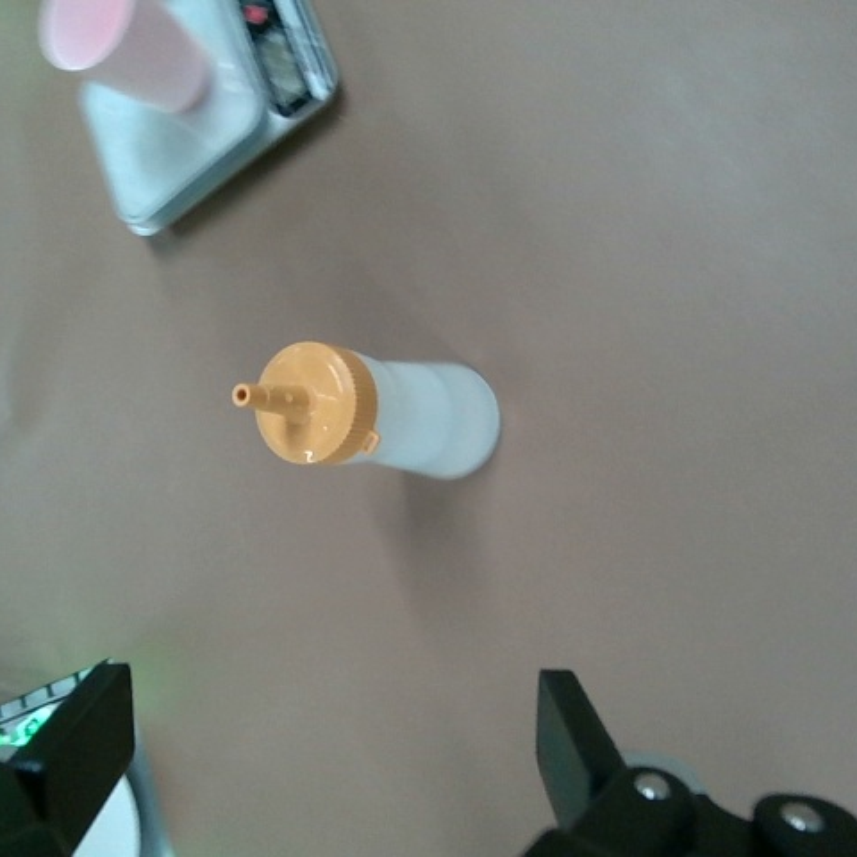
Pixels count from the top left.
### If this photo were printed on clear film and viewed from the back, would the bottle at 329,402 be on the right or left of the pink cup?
left

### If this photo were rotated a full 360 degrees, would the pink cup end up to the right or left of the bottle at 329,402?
left

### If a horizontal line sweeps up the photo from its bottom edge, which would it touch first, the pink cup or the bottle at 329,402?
the bottle

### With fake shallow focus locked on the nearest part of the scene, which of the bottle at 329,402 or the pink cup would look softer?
the pink cup

